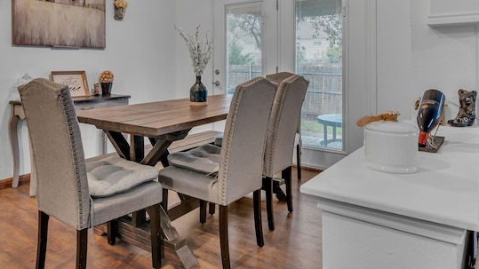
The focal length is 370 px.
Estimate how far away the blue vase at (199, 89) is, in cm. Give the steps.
Edges: (198, 75), (198, 104)
Actual span ≈ 22.1 cm
Apparent span = 104 - 75 = 29 px
Distance from the camera = focal length · actual span / apparent span = 370 · 22.1 / 29 = 282.0 cm
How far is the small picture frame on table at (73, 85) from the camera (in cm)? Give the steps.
Edges: (50, 79), (87, 79)
Actual span ≈ 37.4 cm
Apparent span = 87 - 50 = 37 px
Distance from the camera = focal length · actual span / apparent span = 370 · 37.4 / 37 = 374.0 cm
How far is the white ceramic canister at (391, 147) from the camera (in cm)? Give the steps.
Edges: (363, 147), (418, 147)
Actual span ≈ 12.9 cm
Apparent span = 418 - 363 = 55 px
Distance from the camera = focal length · actual span / apparent span = 370 · 12.9 / 55 = 86.8 cm
